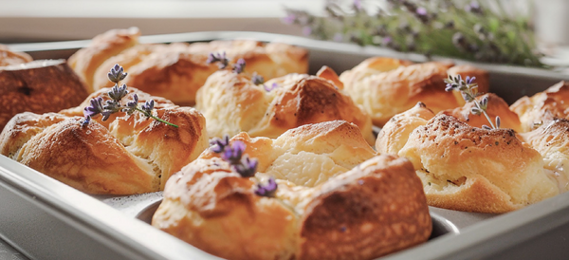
1. What's the depth to the lavender sprig @ [117, 101]?
around 36 cm
